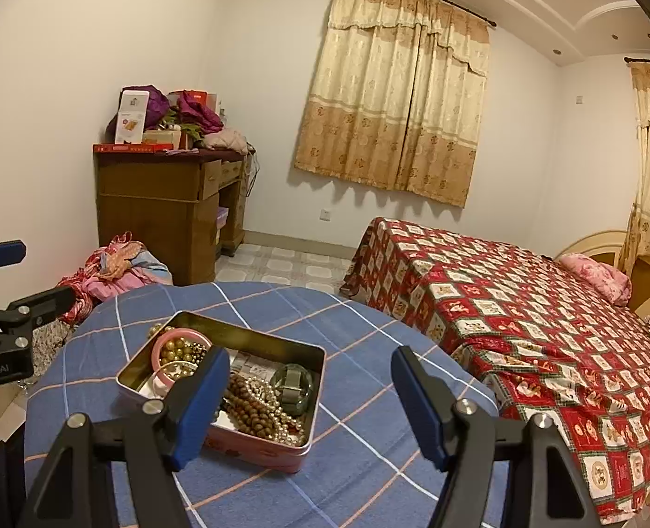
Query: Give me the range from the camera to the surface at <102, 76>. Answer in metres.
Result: Roughly 0.799 m.
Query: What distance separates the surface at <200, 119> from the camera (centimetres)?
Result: Approximately 136.0 cm.
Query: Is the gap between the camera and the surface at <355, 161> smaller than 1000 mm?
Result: no
